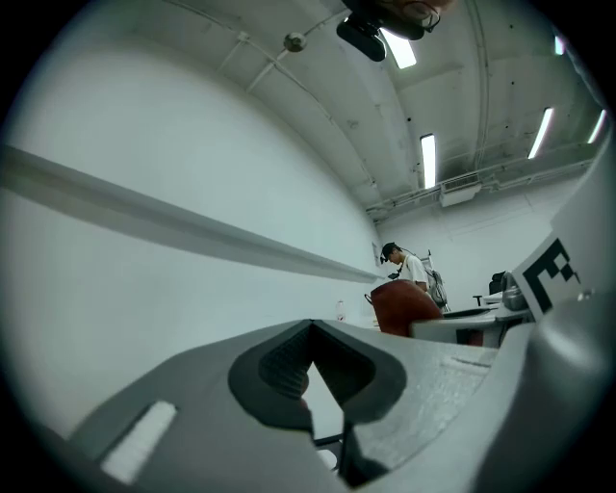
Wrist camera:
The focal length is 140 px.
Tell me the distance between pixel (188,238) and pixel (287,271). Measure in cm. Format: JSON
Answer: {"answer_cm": 73.3}
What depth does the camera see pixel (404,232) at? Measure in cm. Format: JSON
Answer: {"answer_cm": 321.2}
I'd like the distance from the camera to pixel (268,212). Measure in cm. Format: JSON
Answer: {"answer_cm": 95.9}
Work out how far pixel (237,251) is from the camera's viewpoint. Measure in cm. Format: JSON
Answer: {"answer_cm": 86.6}
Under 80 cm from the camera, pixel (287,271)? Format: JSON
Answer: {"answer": false}
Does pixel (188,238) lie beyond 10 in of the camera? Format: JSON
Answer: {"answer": true}
